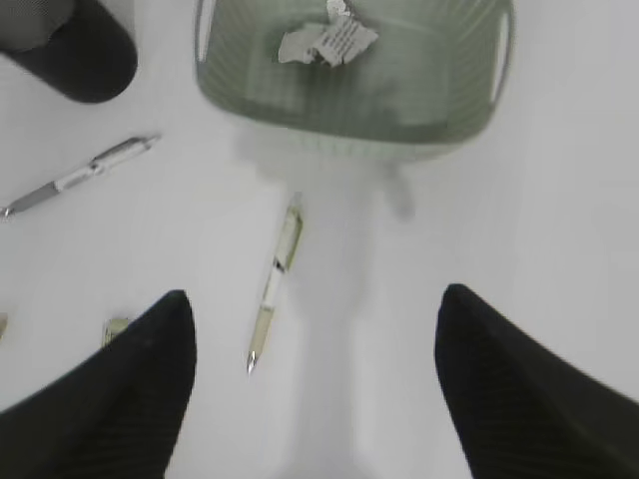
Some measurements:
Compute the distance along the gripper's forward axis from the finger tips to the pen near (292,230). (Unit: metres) 0.260 m
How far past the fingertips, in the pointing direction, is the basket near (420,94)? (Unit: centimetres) 31.4 cm
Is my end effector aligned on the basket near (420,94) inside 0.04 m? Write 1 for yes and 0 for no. 0
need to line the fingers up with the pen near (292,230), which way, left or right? Left
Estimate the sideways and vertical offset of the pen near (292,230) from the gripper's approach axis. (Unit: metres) 0.016 m left / 0.098 m down
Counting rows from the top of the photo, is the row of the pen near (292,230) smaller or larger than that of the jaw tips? Smaller
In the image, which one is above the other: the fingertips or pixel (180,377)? The fingertips
